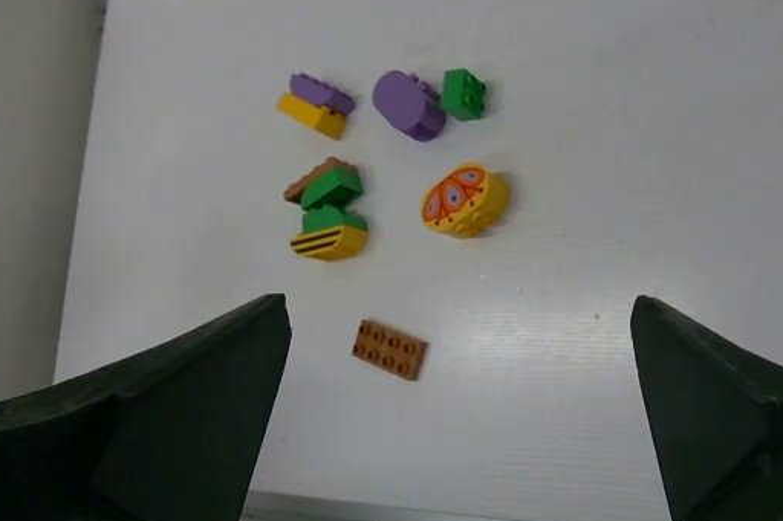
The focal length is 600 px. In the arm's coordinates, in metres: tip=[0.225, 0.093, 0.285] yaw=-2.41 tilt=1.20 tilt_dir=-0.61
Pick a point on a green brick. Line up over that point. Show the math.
Green brick: at (337, 188)
Going straight down, the gripper lands at: (696, 361)
Error right in the picture: about -0.274 m
Error up in the picture: about 0.151 m
Picture right, in the arm's axes = (cos(yaw), sin(yaw)) = (cos(-2.41), sin(-2.41)) = (-0.744, -0.668)
Picture up, in the arm's axes = (-sin(yaw), cos(yaw)) = (0.668, -0.744)
Move = error right * picture right + error up * picture up = -0.274 * (-0.744, -0.668) + 0.151 * (0.668, -0.744) = (0.305, 0.071) m
Target = tip + move = (0.225, 0.093) + (0.305, 0.071) = (0.530, 0.164) m
Length of the move = sqrt(0.305^2 + 0.071^2) = 0.313 m
Lined up to begin with (within 0.02 m)? 0.313 >= 0.02, so no
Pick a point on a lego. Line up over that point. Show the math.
Lego: at (395, 352)
Going straight down, the gripper lands at: (696, 361)
Error right in the picture: about -0.227 m
Error up in the picture: about 0.014 m
Picture right, in the arm's axes = (cos(yaw), sin(yaw)) = (cos(-2.41), sin(-2.41)) = (-0.744, -0.668)
Picture up, in the arm's axes = (-sin(yaw), cos(yaw)) = (0.668, -0.744)
Move = error right * picture right + error up * picture up = -0.227 * (-0.744, -0.668) + 0.014 * (0.668, -0.744) = (0.178, 0.141) m
Target = tip + move = (0.225, 0.093) + (0.178, 0.141) = (0.403, 0.234) m
Length of the move = sqrt(0.178^2 + 0.141^2) = 0.227 m
Lined up to begin with (within 0.02 m)? 0.227 >= 0.02, so no
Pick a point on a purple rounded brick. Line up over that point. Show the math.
Purple rounded brick: at (404, 100)
Going straight down, the gripper lands at: (696, 361)
Error right in the picture: about -0.203 m
Error up in the picture: about 0.214 m
Picture right, in the arm's axes = (cos(yaw), sin(yaw)) = (cos(-2.41), sin(-2.41)) = (-0.744, -0.668)
Picture up, in the arm's axes = (-sin(yaw), cos(yaw)) = (0.668, -0.744)
Move = error right * picture right + error up * picture up = -0.203 * (-0.744, -0.668) + 0.214 * (0.668, -0.744) = (0.294, -0.024) m
Target = tip + move = (0.225, 0.093) + (0.294, -0.024) = (0.519, 0.069) m
Length of the move = sqrt(0.294^2 + (-0.024)^2) = 0.295 m
Lined up to begin with (within 0.02 m)? 0.295 >= 0.02, so no
